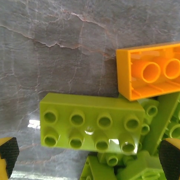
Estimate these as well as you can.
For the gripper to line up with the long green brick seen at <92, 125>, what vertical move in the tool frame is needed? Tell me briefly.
13 mm up in the wrist view.
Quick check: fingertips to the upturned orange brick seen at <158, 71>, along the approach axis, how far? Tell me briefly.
20 mm from the fingertips.
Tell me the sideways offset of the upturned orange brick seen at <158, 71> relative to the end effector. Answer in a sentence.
It comes to 43 mm to the right.
